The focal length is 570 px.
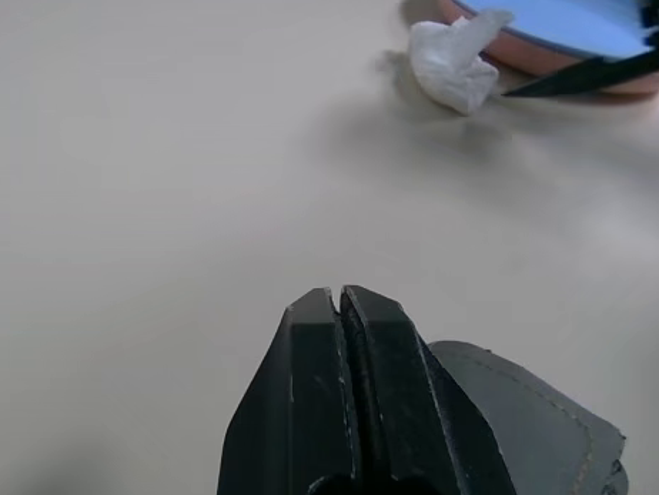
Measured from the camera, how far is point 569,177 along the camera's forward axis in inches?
11.12

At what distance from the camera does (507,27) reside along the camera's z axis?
359mm

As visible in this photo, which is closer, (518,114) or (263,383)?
(263,383)

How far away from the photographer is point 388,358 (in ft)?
0.233

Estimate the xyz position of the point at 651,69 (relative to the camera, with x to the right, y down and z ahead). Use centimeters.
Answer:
(15.8, -8.8, 29.0)

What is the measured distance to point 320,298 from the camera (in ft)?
0.290

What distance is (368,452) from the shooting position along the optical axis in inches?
2.47

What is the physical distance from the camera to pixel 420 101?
0.314 metres

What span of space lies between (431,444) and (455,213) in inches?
7.54

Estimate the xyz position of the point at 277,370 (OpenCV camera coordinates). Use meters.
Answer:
(-0.007, 0.016, 0.072)

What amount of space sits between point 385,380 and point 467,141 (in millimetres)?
241

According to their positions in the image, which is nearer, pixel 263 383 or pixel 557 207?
pixel 263 383

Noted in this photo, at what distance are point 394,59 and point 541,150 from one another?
0.355 feet

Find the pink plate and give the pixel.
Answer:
(592, 14)

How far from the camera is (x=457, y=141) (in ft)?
0.948

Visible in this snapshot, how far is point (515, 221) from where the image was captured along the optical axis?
0.248 m

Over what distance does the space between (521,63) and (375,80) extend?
4.18 inches
